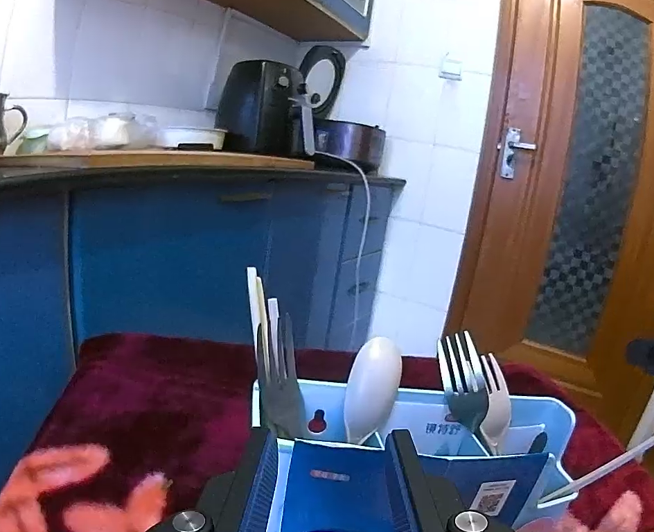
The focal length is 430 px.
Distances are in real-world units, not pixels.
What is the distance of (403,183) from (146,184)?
1103mm

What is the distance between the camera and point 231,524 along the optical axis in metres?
0.073

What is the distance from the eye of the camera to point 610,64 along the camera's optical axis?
1.121 metres

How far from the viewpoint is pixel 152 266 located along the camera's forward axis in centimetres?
62.6

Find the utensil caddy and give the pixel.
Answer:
[454,472]

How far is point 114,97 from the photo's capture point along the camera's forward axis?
980mm

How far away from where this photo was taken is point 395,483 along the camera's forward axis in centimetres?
9.3

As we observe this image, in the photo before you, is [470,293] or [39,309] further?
[470,293]

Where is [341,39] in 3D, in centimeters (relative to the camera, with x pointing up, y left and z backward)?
(89.1, -5.1, -151.2)

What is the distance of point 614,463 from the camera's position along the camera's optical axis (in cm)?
18.3

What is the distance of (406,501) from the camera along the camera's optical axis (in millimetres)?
80

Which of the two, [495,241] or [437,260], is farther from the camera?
[437,260]

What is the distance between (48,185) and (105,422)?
0.983 feet

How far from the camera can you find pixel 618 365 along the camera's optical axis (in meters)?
1.255

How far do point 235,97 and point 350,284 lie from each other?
685 millimetres

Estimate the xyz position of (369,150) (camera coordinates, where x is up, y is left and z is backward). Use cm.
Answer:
(38.8, -14.0, -139.8)

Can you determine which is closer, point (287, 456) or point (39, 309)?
point (287, 456)

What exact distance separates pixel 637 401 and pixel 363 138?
1369 millimetres
